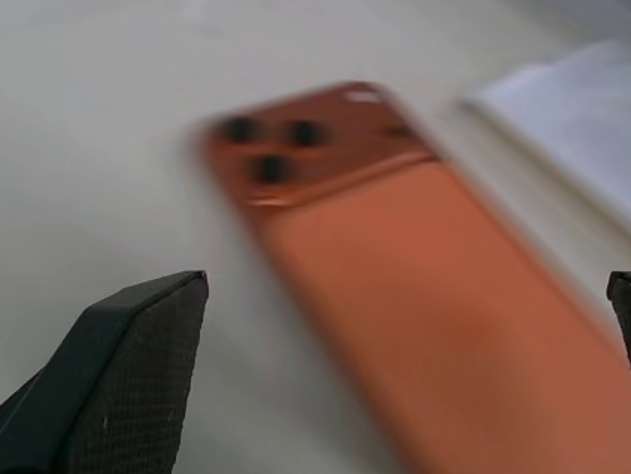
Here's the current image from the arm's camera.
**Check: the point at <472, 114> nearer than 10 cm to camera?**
Nope

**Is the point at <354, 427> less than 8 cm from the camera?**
Nope

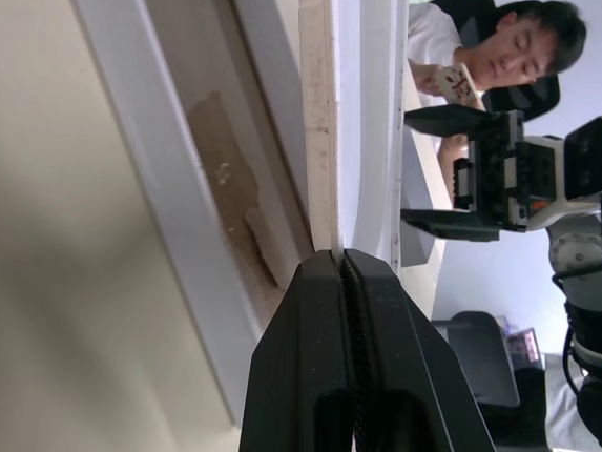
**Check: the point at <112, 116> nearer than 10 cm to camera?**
Nope

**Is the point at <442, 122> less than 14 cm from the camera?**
Nope

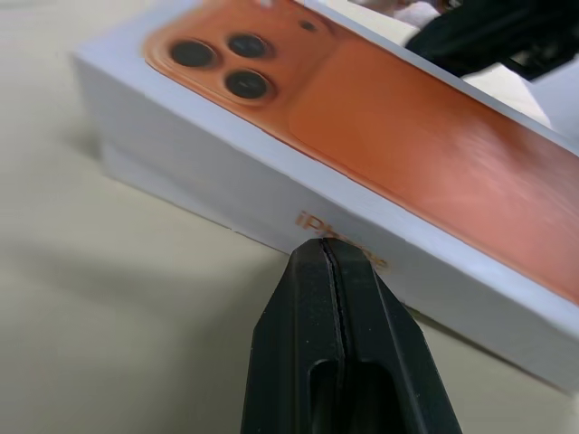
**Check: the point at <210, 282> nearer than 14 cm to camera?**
Yep

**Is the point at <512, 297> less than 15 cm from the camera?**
Yep

